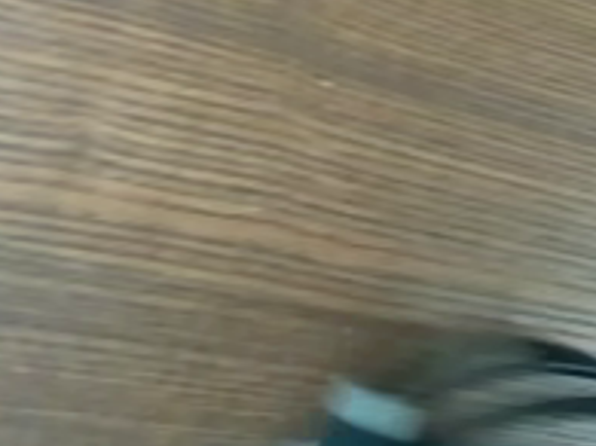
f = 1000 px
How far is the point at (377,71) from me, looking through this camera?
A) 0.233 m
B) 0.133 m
A) 0.233 m
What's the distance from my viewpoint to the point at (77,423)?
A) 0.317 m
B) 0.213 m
B) 0.213 m
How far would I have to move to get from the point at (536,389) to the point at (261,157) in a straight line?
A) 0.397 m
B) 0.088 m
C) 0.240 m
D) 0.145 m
B) 0.088 m
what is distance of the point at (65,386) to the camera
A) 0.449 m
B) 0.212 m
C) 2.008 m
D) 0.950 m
B) 0.212 m
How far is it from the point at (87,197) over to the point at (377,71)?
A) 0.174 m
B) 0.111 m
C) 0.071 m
C) 0.071 m
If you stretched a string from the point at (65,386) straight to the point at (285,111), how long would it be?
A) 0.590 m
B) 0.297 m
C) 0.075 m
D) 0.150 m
C) 0.075 m
